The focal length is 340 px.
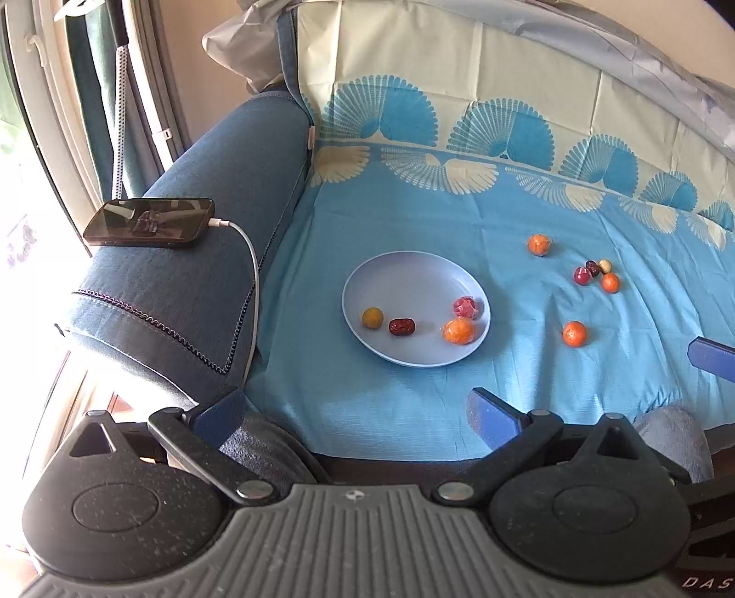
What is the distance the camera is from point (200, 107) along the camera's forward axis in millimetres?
844

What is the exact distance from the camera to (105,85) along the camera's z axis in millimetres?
499

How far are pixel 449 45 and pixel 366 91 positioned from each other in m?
0.210

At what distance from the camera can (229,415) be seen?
0.119 m

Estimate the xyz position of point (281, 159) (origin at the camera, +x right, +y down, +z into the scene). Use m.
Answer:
(-0.129, -0.251, 0.535)

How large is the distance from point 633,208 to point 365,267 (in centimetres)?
74.2

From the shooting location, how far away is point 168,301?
0.931 feet

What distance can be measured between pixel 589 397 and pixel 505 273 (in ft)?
0.763

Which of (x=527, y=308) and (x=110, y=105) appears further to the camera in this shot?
(x=110, y=105)

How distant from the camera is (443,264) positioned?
0.483m

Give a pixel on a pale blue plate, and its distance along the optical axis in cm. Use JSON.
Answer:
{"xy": [416, 269], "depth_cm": 48.9}

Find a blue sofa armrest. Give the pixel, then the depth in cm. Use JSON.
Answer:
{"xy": [207, 230], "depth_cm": 33.8}

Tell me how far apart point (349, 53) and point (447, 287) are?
53.2cm

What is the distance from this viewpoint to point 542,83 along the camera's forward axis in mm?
560

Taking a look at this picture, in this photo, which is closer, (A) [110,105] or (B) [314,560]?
(B) [314,560]

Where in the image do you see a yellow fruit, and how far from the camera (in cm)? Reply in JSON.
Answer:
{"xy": [372, 318], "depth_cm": 41.9}

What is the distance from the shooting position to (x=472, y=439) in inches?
13.49

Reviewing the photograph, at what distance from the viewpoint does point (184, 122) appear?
2.851ft

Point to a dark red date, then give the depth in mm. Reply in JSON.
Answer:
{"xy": [402, 327], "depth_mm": 412}

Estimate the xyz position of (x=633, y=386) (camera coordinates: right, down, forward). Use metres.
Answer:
(0.388, 0.111, 0.356)

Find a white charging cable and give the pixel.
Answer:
(257, 287)

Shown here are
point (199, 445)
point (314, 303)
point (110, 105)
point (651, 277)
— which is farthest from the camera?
point (110, 105)

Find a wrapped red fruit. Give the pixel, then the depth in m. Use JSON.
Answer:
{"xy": [466, 307], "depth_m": 0.425}
